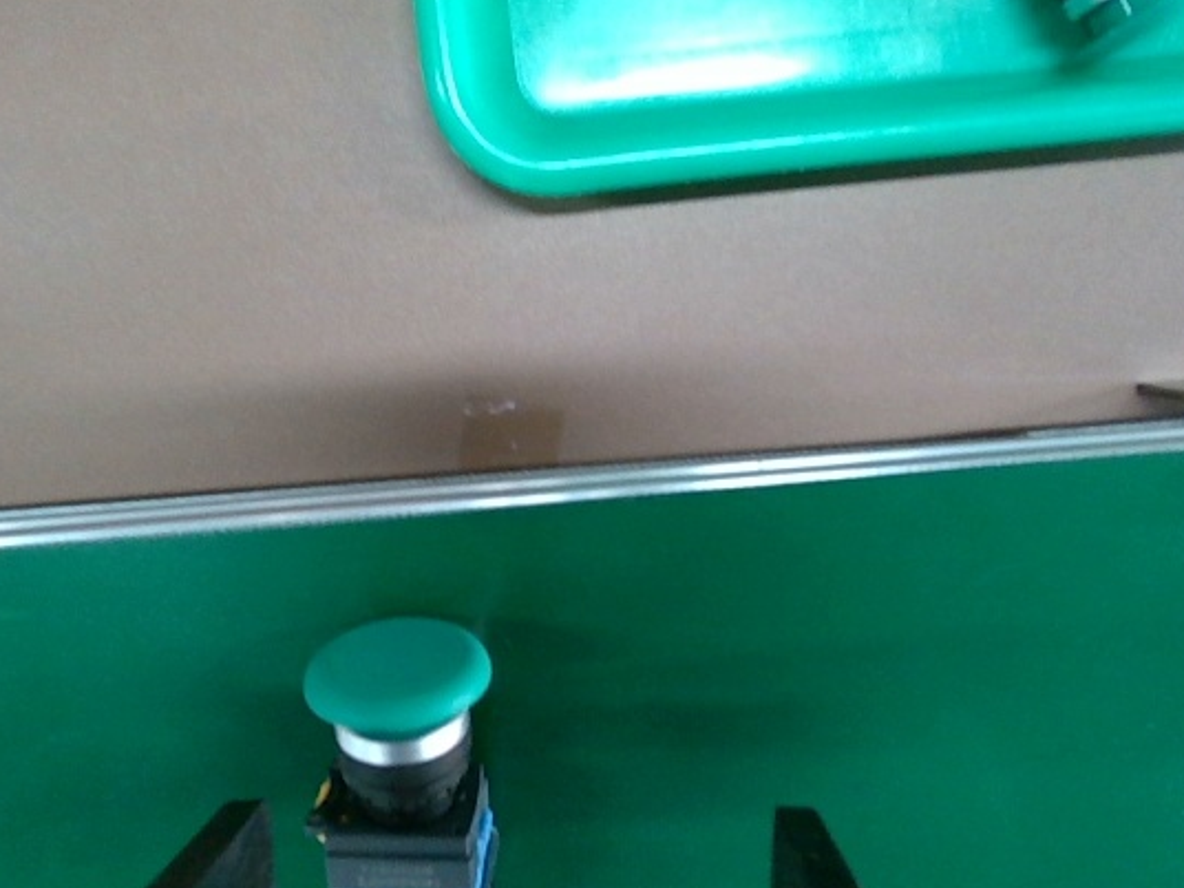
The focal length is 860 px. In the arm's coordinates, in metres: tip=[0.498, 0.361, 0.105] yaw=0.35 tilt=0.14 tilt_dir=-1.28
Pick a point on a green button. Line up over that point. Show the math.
Green button: at (398, 791)
Going straight down, the gripper lands at: (540, 726)
Offset right in the picture ≈ -0.026 m
Offset up in the picture ≈ 0.004 m
Picture right, in the arm's axes = (cos(yaw), sin(yaw)) = (cos(0.35), sin(0.35)) = (0.939, 0.343)
Picture up, in the arm's axes = (-sin(yaw), cos(yaw)) = (-0.343, 0.939)
Move = offset right × picture right + offset up × picture up = -0.026 × (0.939, 0.343) + 0.004 × (-0.343, 0.939) = (-0.026, -0.005) m
Target = tip + move = (0.498, 0.361) + (-0.026, -0.005) = (0.472, 0.356) m
Distance to move = √((-0.026)² + (-0.005)²) = 0.026 m
Lined up before moving (within 0.02 m)? 0.026 ≥ 0.02, so no
